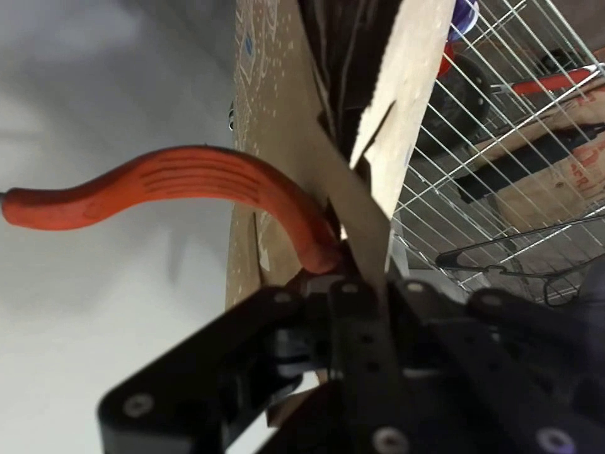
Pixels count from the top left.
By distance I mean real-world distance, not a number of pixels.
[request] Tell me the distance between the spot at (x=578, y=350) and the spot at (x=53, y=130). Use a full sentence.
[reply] The 3D distance between the spot at (x=578, y=350) and the spot at (x=53, y=130) comes to 24.3 inches.
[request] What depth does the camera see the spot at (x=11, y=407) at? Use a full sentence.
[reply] The camera's distance to the spot at (x=11, y=407) comes out to 15.8 inches.
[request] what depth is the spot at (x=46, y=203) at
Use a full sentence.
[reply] The camera sees the spot at (x=46, y=203) at a depth of 7.1 inches.
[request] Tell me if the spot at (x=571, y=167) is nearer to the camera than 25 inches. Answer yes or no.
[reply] No
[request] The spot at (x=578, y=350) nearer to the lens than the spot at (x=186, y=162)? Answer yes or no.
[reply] Yes
